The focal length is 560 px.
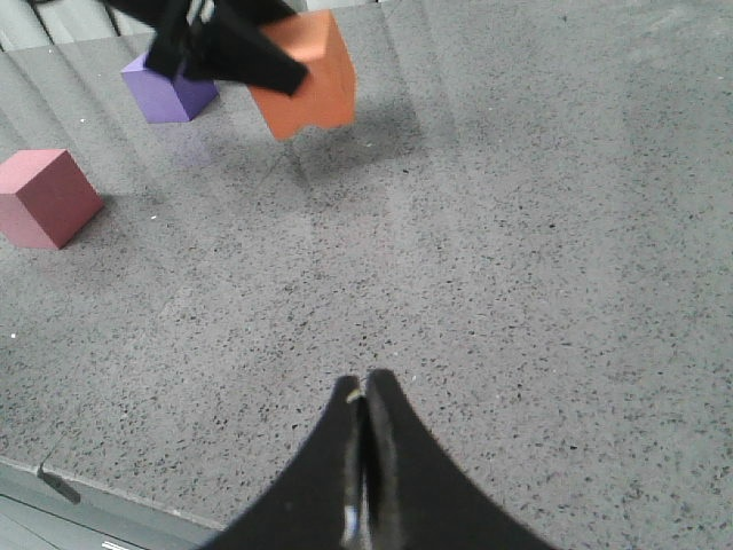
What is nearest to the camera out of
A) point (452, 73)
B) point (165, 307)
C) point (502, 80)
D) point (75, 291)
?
point (165, 307)

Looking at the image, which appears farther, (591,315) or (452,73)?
(452,73)

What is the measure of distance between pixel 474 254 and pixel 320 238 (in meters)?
0.11

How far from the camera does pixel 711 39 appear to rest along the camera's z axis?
0.46 metres

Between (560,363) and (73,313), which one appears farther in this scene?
(73,313)

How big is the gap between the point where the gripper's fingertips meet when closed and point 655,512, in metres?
0.16

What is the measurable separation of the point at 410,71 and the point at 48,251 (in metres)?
0.36

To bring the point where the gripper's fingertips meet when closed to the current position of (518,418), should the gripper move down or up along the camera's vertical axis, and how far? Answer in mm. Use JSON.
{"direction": "down", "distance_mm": 40}

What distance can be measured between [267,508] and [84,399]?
0.31 m

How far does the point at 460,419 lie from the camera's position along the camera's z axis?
266 millimetres

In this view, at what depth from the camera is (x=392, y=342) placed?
1.019 feet

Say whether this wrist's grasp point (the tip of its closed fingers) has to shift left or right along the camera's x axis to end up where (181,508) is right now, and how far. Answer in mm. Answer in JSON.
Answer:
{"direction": "left", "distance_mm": 89}

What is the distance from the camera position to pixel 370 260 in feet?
1.19

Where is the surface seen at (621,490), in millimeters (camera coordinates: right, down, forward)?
(103, 91, 227)

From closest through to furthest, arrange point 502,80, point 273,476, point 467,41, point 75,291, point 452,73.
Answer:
point 273,476, point 75,291, point 502,80, point 452,73, point 467,41

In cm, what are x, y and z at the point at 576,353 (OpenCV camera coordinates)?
(10.5, 4.5, 27.7)

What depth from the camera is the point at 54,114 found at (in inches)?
27.79

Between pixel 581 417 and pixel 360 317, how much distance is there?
0.13 m

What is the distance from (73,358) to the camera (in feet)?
1.20

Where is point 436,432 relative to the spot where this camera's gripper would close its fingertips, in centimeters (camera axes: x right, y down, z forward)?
(3.2, 4.8, 14.8)

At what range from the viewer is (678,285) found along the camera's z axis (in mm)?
291

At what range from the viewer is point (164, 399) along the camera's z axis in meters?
0.32

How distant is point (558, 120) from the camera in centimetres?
42.7

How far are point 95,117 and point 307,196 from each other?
14.71 inches

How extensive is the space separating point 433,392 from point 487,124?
250mm

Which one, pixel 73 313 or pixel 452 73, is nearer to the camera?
pixel 73 313

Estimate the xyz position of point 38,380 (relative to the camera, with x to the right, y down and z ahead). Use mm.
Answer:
(-204, 75, 358)
